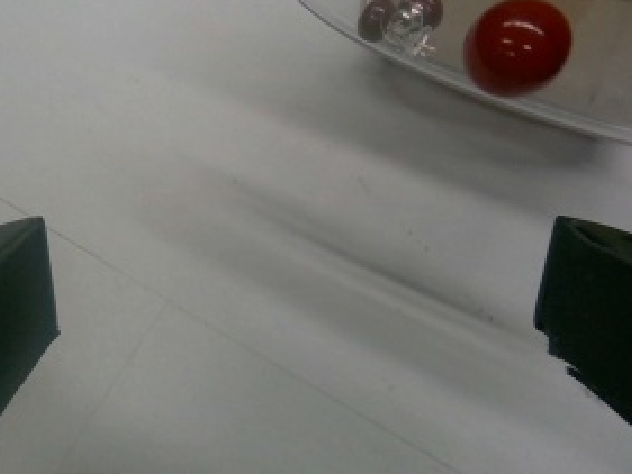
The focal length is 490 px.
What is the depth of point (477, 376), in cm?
17.7
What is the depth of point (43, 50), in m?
0.270
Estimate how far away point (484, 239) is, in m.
0.199
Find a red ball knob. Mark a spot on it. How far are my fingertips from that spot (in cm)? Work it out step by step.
Where the fingertips would meet: pixel (287, 241), depth ≈ 11.2 cm
Red ball knob: pixel (518, 37), depth ≈ 8.3 cm
Ahead = object depth - fingertip depth = 8.3 - 11.2 = -2.9 cm
Right of the fingertips ≈ 3.7 cm
Down from the fingertips ≈ -3.7 cm
Total distance = √(ahead² + right² + down²) = √((-2.9)² + 3.7² + (-3.7)²) = 6.0 cm
